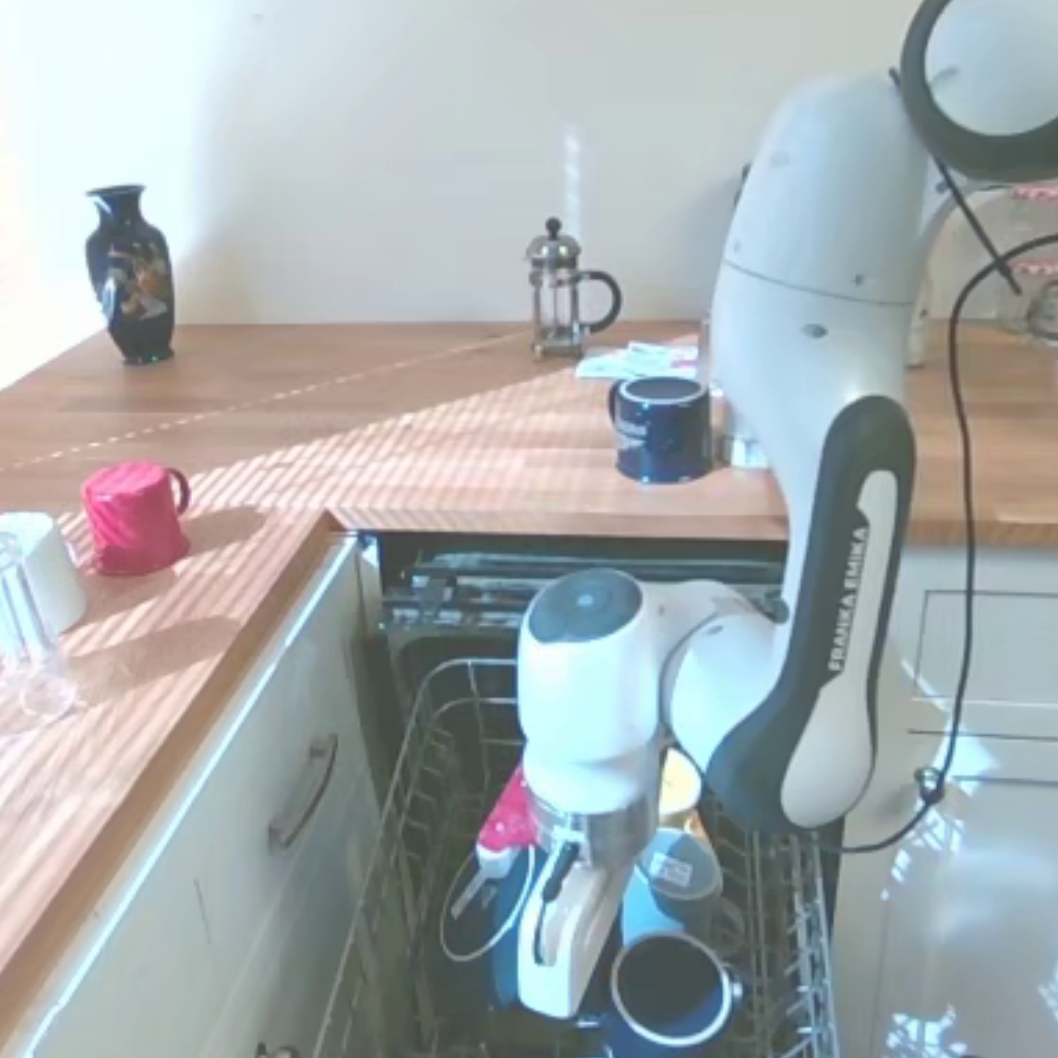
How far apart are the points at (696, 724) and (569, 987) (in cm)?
19.7
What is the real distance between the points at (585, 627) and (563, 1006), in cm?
24.1
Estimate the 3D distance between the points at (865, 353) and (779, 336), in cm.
4.2
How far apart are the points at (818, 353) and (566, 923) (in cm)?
37.3
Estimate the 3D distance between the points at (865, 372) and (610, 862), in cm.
35.3
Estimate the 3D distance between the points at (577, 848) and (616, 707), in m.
0.110
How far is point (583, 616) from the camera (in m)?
0.642
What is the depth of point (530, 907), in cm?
67.3
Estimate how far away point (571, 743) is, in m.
0.655
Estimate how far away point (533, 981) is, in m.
0.673
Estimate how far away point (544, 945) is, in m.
0.657
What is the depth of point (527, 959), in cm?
67.0
